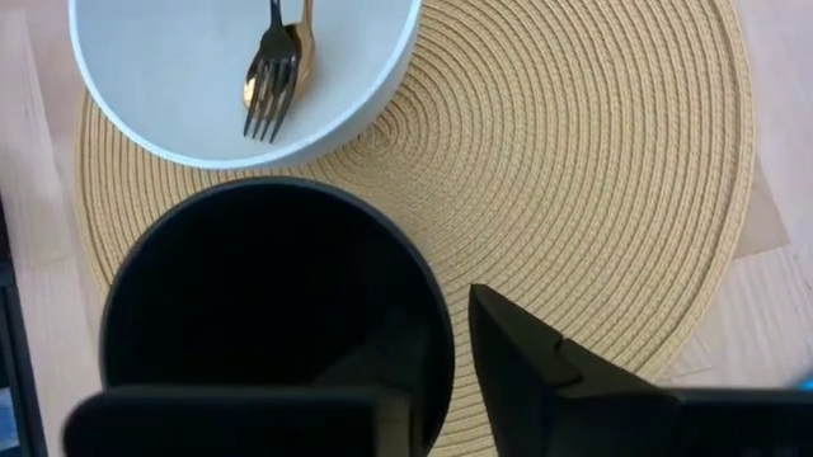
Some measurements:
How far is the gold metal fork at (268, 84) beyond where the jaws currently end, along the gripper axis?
5.1in
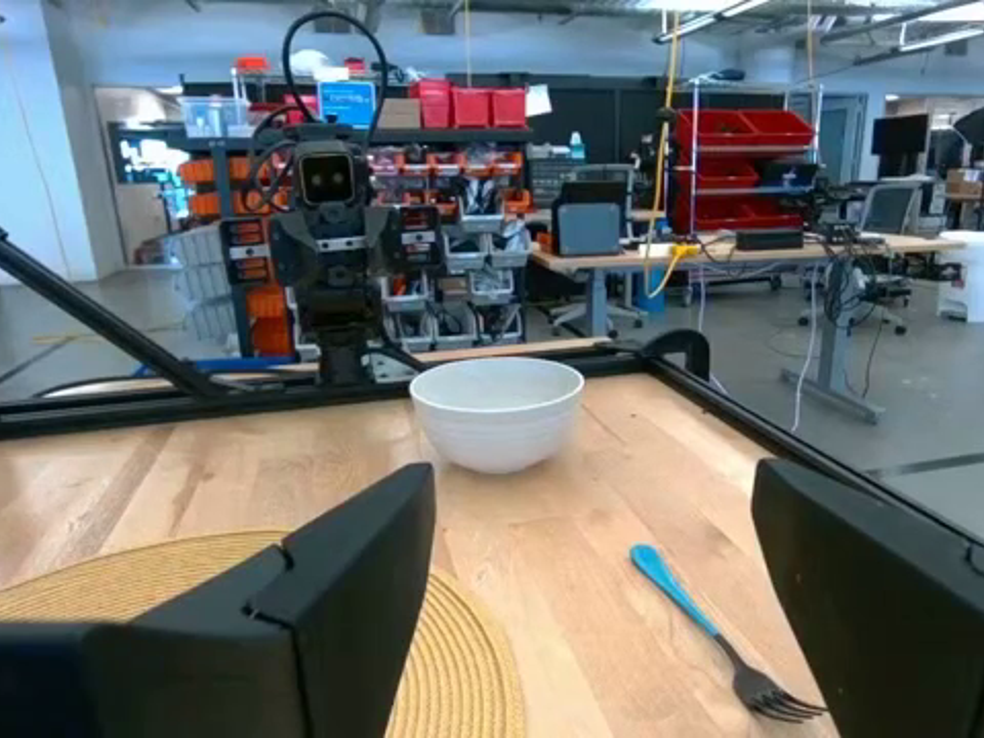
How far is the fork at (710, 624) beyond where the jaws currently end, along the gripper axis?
7.8in
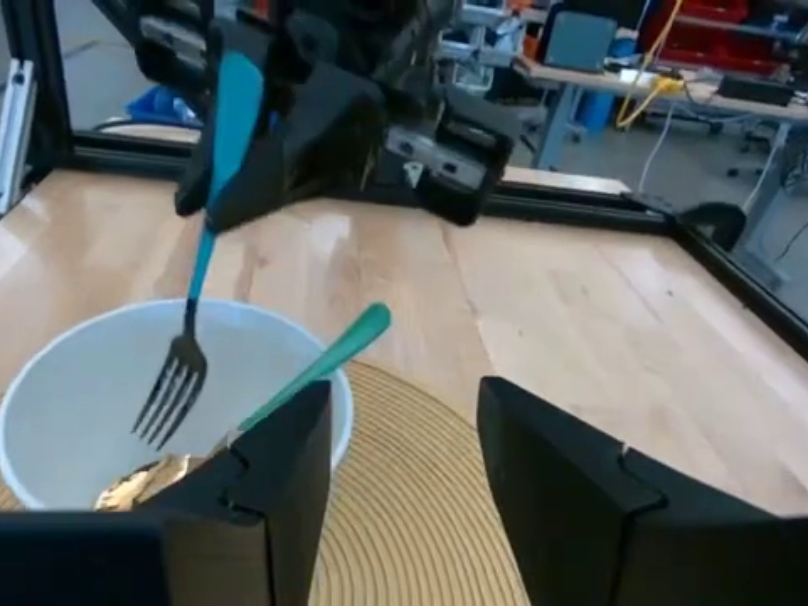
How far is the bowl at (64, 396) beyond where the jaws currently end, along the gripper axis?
5.3in
